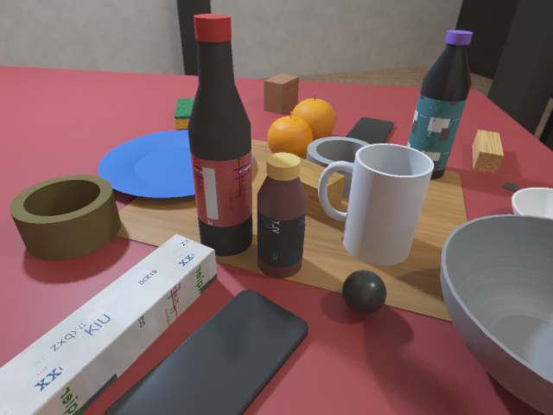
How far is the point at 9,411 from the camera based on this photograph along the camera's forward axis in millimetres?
226

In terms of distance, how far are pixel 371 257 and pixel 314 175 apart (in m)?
0.13

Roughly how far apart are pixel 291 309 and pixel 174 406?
5.09 inches

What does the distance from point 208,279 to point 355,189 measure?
17.2 centimetres

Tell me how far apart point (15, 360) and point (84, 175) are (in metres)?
0.25

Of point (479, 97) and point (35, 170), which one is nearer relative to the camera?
point (35, 170)

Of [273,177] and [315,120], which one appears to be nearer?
[273,177]

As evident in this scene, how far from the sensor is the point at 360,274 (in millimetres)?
330

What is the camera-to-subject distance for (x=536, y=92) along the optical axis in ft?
5.03

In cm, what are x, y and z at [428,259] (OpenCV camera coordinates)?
(16.7, 5.7, 40.8)

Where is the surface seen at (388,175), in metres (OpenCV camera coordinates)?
(0.103, -0.030, 0.341)

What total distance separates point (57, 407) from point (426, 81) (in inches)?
20.81

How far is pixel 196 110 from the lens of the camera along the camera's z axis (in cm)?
33.0

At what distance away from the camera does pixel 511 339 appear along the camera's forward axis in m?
0.32

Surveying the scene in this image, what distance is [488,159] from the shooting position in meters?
0.58

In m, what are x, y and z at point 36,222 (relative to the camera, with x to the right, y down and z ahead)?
(-0.238, 0.015, 0.369)

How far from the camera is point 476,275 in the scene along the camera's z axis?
0.35 metres

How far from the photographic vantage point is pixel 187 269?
13.13 inches

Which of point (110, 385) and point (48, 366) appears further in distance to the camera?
point (110, 385)

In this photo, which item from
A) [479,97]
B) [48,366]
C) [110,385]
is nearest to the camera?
[48,366]

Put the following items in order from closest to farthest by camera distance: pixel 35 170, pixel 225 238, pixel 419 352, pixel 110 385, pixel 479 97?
pixel 110 385
pixel 419 352
pixel 225 238
pixel 35 170
pixel 479 97

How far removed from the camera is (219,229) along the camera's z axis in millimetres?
385

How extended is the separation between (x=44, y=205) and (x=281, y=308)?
0.31 meters
